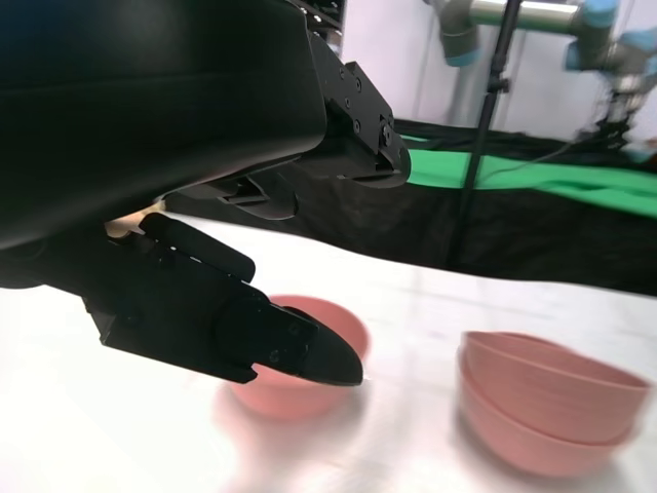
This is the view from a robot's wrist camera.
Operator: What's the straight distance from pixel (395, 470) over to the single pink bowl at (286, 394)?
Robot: Somewhere around 0.090 metres.
